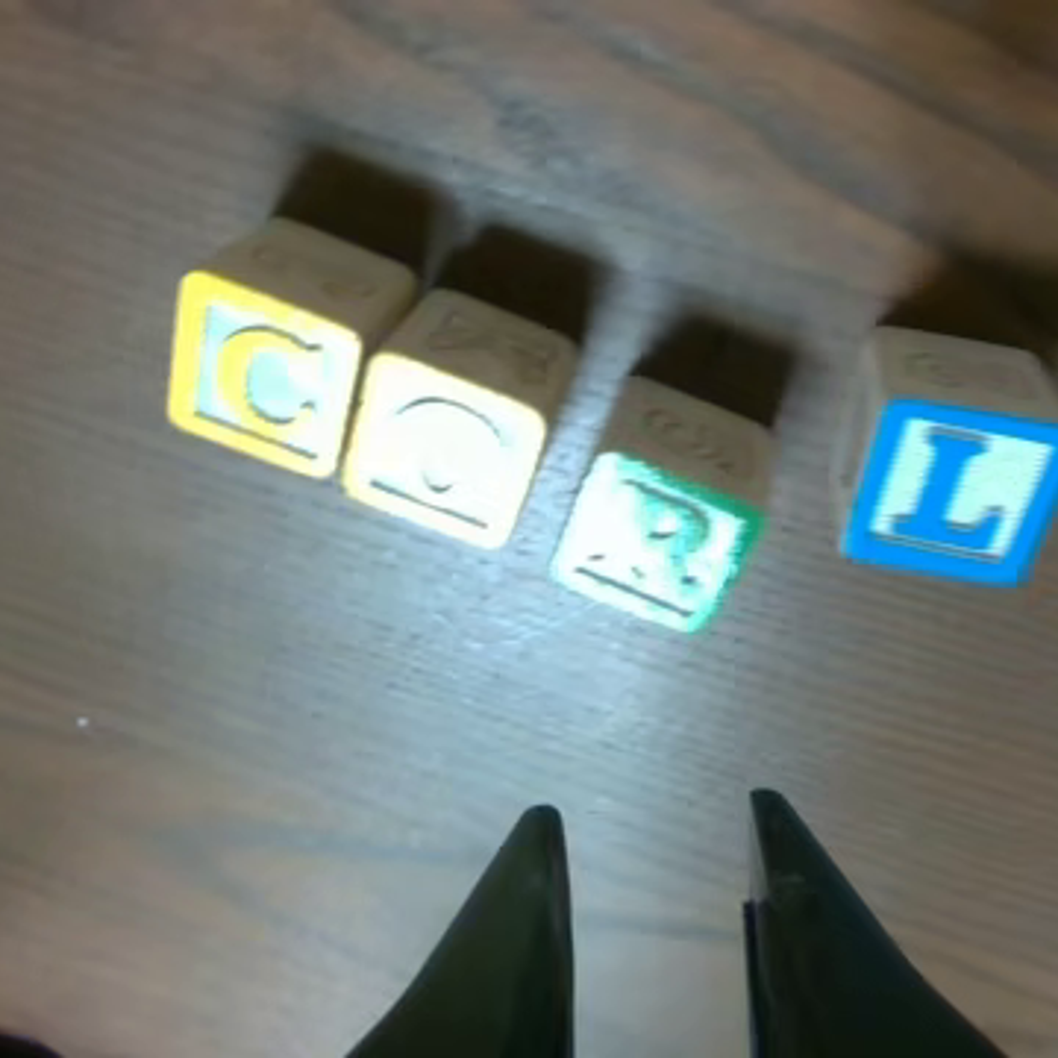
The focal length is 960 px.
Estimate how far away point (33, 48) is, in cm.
16.1
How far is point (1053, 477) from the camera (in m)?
0.15
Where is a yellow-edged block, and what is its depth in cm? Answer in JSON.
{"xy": [292, 298], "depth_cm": 15.0}
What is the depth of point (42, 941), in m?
0.32
